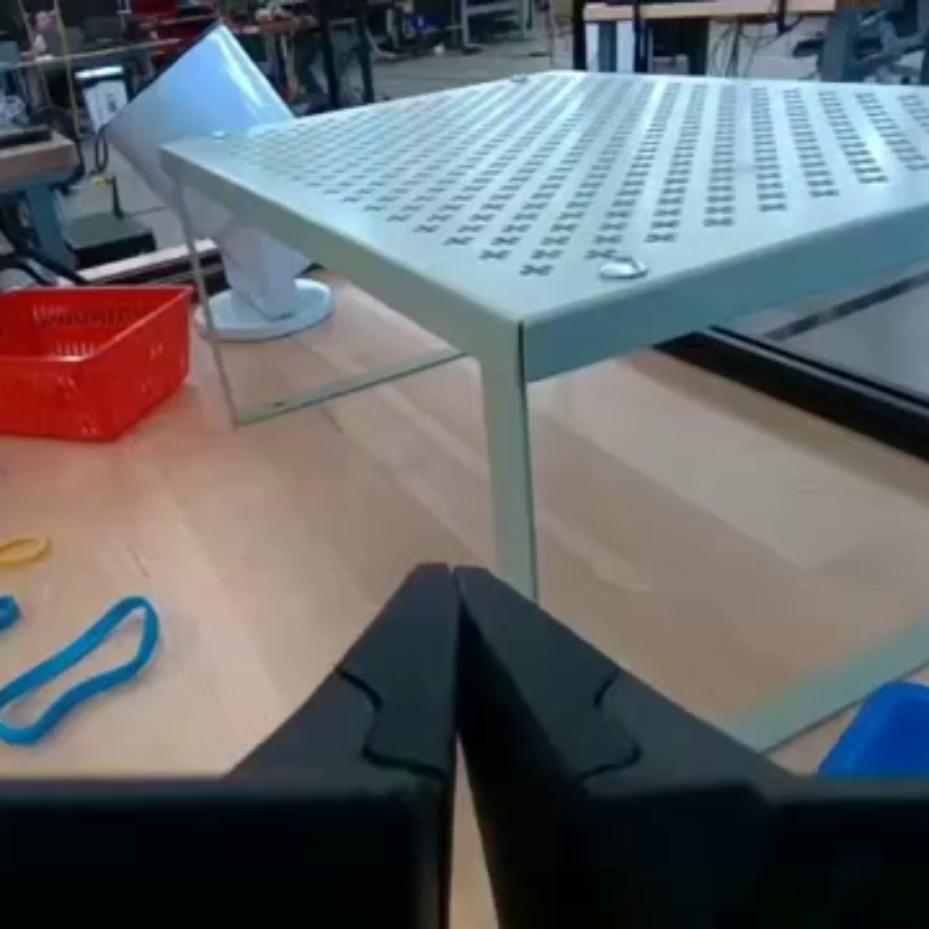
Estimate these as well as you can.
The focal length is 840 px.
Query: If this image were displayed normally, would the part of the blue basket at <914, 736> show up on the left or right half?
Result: Right.
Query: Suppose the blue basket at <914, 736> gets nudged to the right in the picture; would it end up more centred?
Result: No.
